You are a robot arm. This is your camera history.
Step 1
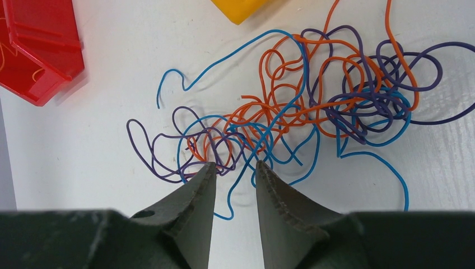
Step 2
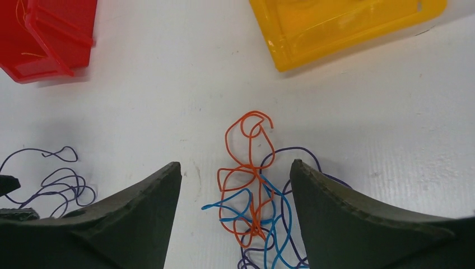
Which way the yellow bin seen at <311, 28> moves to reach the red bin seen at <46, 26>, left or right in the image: left.
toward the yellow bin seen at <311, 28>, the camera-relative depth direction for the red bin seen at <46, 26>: closer
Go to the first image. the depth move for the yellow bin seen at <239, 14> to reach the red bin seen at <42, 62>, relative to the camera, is farther
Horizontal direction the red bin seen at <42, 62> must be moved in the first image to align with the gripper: right.
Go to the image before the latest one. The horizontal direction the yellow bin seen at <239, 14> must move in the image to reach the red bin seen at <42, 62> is left.
